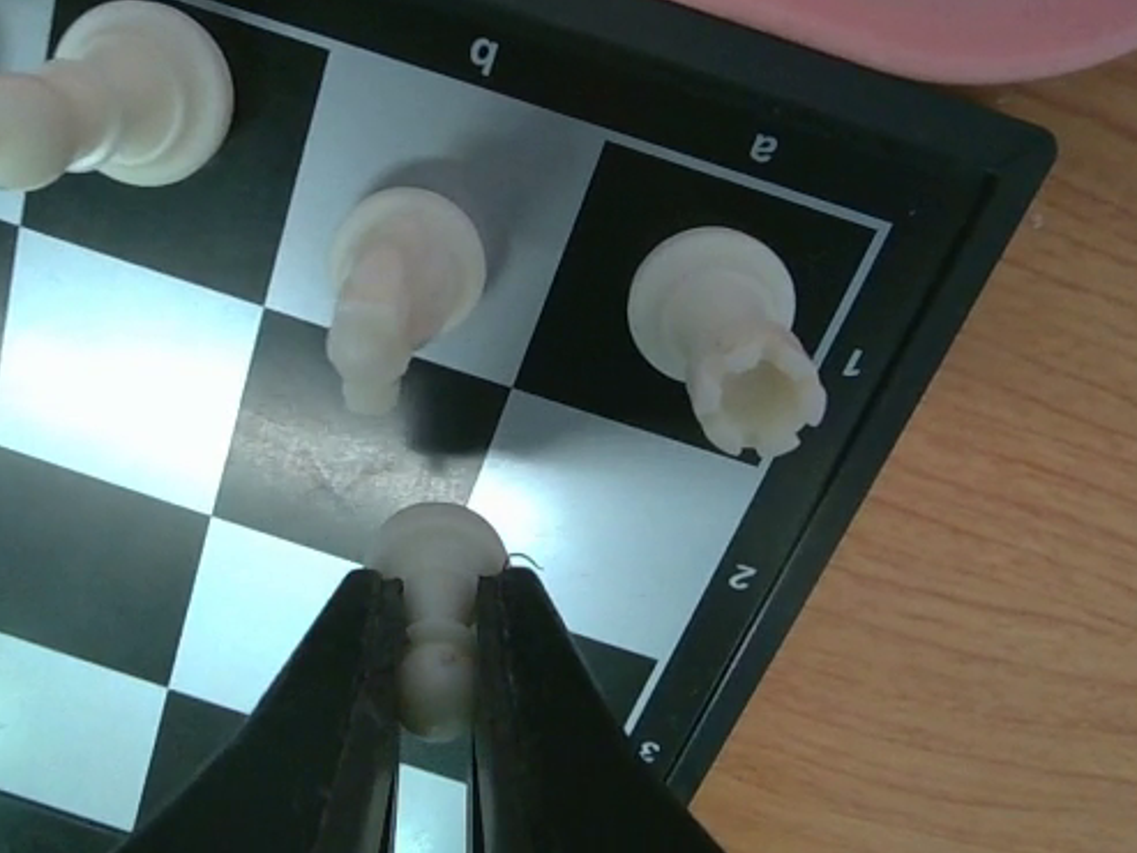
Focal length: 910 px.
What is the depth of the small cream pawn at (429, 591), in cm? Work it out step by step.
Physical span ≈ 2.3 cm
Opposite edges: (401, 715), (449, 503)
Span in pixels = sqrt((449 - 401)^2 + (715 - 503)^2) = 217 px
Distance = focal length * physical span / span in pixels = 910 * 2.3 / 217 = 9.6 cm
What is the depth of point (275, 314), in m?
0.110
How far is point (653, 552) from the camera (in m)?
0.116
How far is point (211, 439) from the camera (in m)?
0.117
